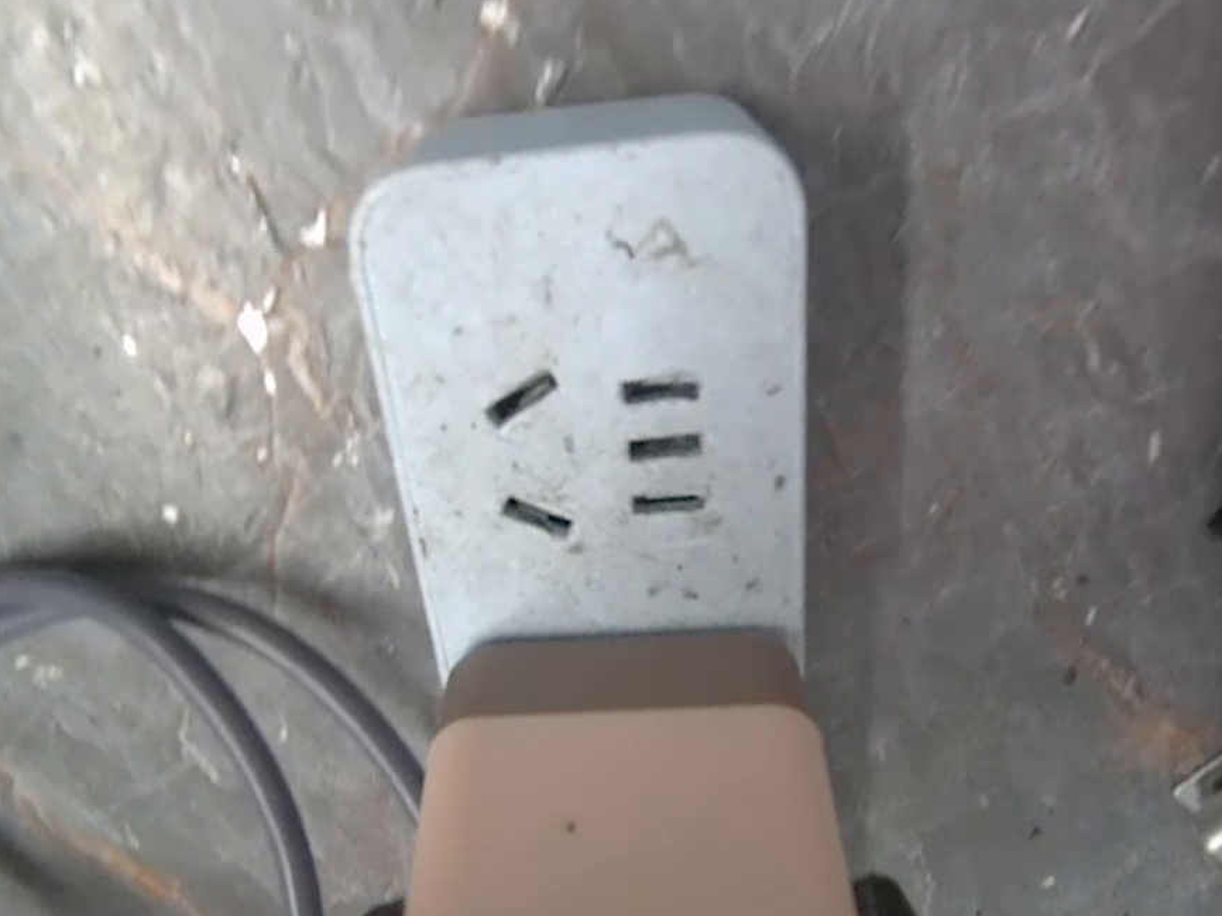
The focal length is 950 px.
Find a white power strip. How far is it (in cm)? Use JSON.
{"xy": [586, 246], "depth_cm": 9.0}
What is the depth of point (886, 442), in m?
0.131
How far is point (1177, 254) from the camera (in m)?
0.119
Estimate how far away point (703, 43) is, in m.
0.107
